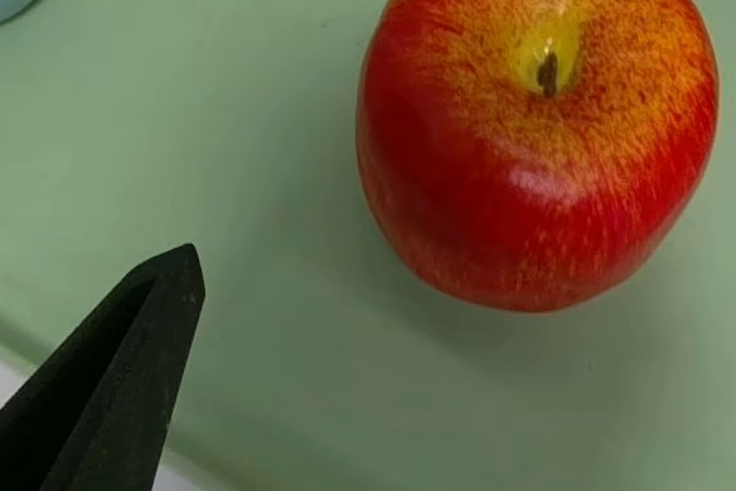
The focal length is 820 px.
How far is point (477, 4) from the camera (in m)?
0.16
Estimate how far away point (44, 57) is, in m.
0.23
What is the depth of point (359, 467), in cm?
20.1
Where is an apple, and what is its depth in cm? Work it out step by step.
Position in the image: (537, 102)
Opposite edges: (360, 77), (705, 163)
Size in the image = sqrt((705 - 360)^2 + (163 - 77)^2) = 356 px
Actual size ≈ 6.9 cm
Distance from the camera = focal length * actual size / size in the image = 820 * 6.9 / 356 = 15.9 cm
